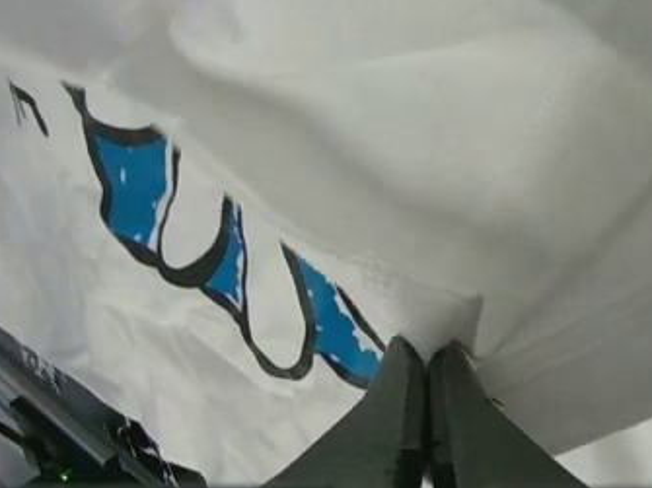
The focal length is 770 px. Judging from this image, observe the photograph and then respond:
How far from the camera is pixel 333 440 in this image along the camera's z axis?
0.305 ft

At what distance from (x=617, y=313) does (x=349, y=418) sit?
0.079 m

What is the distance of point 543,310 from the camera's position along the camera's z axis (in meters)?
0.165

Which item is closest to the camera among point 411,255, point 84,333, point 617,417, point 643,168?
point 643,168

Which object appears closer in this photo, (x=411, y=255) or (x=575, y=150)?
(x=575, y=150)

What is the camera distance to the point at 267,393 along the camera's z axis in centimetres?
29.2

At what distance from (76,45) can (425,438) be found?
224 mm

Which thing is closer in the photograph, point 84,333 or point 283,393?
point 283,393

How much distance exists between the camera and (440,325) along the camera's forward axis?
0.477 ft

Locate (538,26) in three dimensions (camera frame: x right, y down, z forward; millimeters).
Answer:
(41, -42, 143)

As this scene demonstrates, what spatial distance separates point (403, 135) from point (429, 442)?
0.099m

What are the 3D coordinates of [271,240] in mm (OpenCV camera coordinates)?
(-16, -1, 241)

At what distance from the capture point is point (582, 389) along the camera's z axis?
168 mm

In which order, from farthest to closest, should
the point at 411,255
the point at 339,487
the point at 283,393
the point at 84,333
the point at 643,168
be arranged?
the point at 84,333 > the point at 283,393 > the point at 411,255 > the point at 643,168 > the point at 339,487

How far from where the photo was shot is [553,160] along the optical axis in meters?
0.151

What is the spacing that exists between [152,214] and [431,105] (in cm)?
15.4

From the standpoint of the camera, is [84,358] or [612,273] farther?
[84,358]

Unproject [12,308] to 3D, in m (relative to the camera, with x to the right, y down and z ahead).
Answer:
(-0.183, 0.038, 0.479)

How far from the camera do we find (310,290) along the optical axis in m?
0.238

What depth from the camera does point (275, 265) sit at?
24.7cm

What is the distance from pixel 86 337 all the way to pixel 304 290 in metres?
0.202

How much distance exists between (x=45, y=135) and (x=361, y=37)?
20.0cm

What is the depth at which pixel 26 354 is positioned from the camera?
1.825 ft
